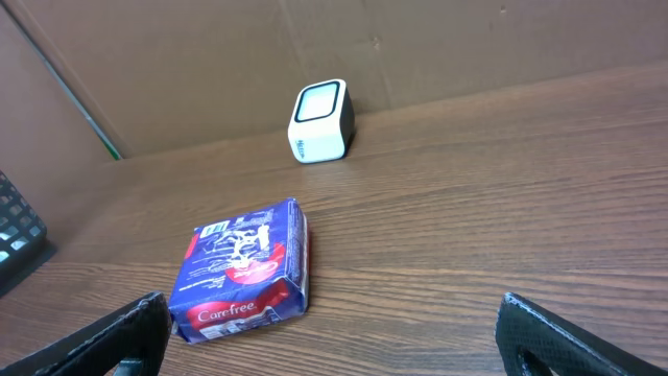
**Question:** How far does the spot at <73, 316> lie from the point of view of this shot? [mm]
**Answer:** 424mm

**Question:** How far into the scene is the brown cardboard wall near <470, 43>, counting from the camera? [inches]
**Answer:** 20.9in

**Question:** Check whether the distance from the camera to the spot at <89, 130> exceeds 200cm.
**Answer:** no

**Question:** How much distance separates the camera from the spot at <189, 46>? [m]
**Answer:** 0.700m

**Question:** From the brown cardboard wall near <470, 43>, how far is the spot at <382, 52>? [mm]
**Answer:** 141mm

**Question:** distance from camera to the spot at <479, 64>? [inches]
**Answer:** 21.4in

